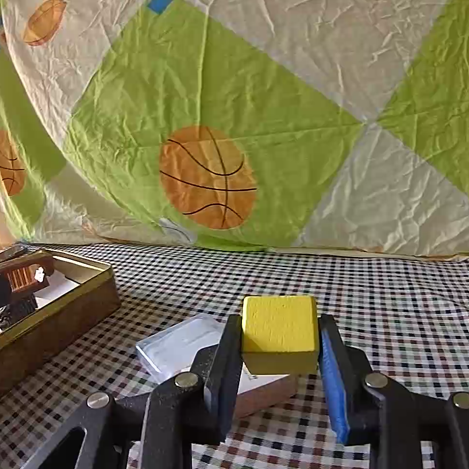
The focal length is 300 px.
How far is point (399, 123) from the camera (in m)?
0.370
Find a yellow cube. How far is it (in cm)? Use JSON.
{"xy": [278, 324], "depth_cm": 10.7}
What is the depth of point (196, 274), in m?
0.410
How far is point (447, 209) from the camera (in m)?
0.400
